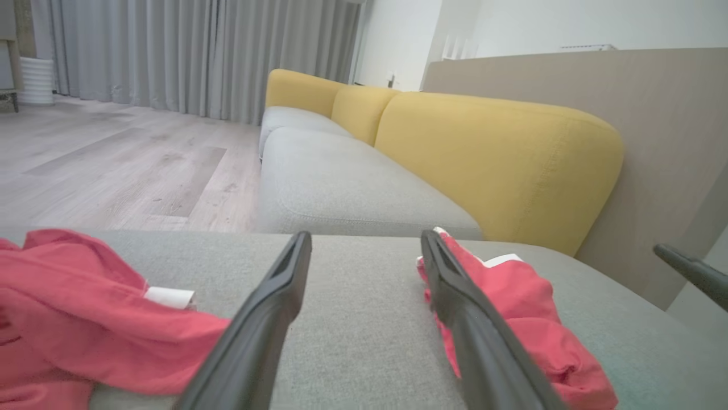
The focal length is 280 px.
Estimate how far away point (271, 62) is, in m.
3.08
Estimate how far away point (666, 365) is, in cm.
30.2
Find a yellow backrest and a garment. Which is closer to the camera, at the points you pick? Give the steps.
Yellow backrest: at (519, 158), depth ≈ 72.7 cm
Garment: at (87, 333), depth ≈ 15.1 cm
Depths: 15.1 < 72.7
Answer: garment
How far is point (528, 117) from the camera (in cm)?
73.7
